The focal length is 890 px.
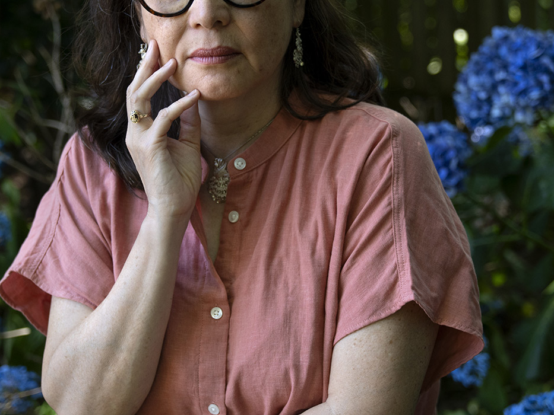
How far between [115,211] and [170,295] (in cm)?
22

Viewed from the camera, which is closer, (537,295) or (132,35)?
(132,35)

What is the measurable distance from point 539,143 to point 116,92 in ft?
4.09

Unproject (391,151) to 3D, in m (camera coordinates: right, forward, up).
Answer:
(0.19, 1.44, 0.09)

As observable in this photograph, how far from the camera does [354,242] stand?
1412 millimetres

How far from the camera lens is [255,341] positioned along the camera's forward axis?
143 cm

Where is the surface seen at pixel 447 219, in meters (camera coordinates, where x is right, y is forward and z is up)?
(0.29, 1.48, -0.02)

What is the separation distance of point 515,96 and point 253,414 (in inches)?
48.5

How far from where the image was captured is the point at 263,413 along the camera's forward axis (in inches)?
57.1

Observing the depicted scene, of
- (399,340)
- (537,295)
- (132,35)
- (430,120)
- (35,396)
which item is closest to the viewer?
(399,340)

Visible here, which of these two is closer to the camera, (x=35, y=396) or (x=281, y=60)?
(x=281, y=60)

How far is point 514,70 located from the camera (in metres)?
2.28

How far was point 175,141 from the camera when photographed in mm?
1448

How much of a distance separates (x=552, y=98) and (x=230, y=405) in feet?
4.32

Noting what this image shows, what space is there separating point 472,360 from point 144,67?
3.93 feet

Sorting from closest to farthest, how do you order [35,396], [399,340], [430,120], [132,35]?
[399,340] → [132,35] → [35,396] → [430,120]

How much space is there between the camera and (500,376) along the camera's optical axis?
2.37m

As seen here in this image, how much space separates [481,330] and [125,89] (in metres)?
0.76

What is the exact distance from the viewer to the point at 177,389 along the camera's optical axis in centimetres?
148

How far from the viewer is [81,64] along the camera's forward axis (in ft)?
5.90

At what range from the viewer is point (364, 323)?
4.44ft

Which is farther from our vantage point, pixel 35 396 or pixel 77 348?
pixel 35 396

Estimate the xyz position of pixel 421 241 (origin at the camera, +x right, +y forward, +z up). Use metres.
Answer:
(0.23, 1.41, -0.05)
